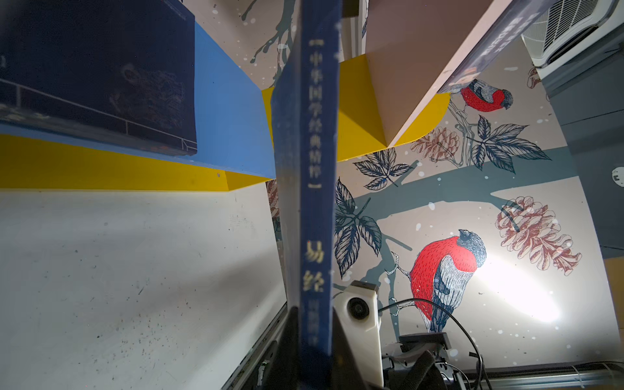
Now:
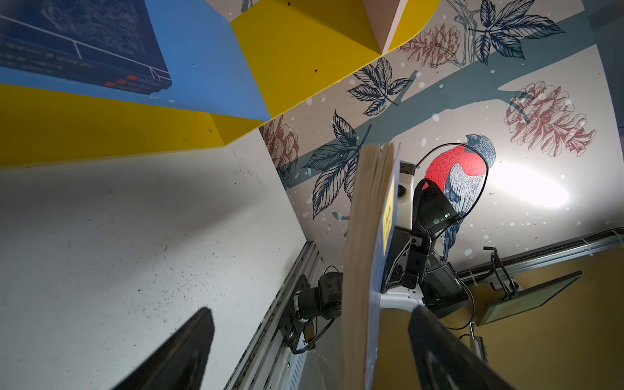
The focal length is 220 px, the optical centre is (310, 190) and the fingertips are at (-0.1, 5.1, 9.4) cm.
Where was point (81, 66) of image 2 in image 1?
[125, 139]
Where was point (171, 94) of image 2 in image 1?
[193, 157]
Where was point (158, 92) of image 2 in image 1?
[183, 155]
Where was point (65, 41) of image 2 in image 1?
[120, 121]
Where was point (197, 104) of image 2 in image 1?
[214, 164]
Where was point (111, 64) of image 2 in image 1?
[151, 139]
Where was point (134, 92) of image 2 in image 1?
[161, 153]
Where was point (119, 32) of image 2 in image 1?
[165, 110]
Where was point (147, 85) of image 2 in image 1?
[175, 152]
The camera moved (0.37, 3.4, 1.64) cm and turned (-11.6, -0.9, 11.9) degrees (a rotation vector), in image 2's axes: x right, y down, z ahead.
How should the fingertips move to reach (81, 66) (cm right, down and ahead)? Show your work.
Same point in image 1: (125, 139)
Lens distortion: small
Corrected for the turn = (125, 139) rotated by (11.6, 0.9, -11.9) degrees = (110, 132)
Disparity in y = 132 - 66 = 66 px
Pixels from centre = 132 - 190 = -58 px
Depth = (focal length * move down - pixels from centre * move ahead) / disparity = (220 * 3.4 - (-58) * 1.64) / 66 = (748 - (-95.12)) / 66 = 843.12 / 66 = 12.8 cm
Right of the camera: about -13.4 cm
Down from the camera: about -6.8 cm
From the fingertips = (right, down, depth) - fingertips = (-13.4, -6.8, 12.8) - (-0.1, 5.1, 9.4) = (-13.3, -11.9, 3.4) cm
Between the fingers? no
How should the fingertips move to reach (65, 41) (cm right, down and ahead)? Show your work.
Same point in image 1: (120, 121)
Lens distortion: small
Corrected for the turn = (120, 121) rotated by (11.6, 0.9, -11.9) degrees = (98, 114)
Disparity in y = 114 - 41 = 73 px
Pixels from centre = 114 - 190 = -76 px
Depth = (focal length * move down - pixels from centre * move ahead) / disparity = (220 * 3.4 - (-76) * 1.64) / 73 = (748 - (-124.64)) / 73 = 872.64 / 73 = 12.0 cm
Right of the camera: about -13.5 cm
Down from the camera: about -7.6 cm
From the fingertips = (right, down, depth) - fingertips = (-13.5, -7.6, 12.0) - (-0.1, 5.1, 9.4) = (-13.4, -12.7, 2.6) cm
Between the fingers? no
